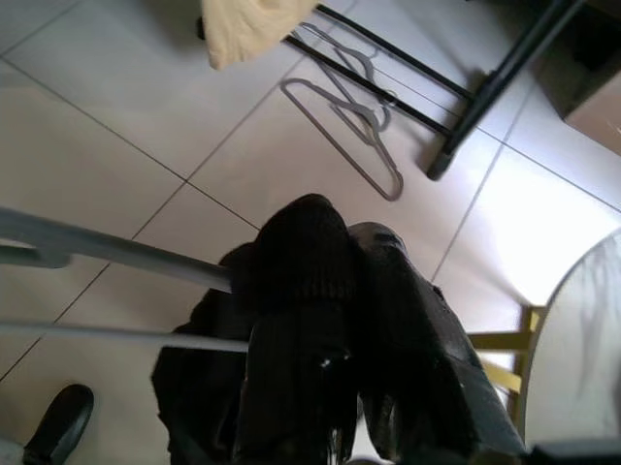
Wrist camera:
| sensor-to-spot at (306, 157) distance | 869 mm |
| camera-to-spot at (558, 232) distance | 871 mm |
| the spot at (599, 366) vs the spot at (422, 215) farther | the spot at (422, 215) |
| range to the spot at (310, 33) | 968 mm |
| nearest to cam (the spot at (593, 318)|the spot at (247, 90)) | the spot at (593, 318) |
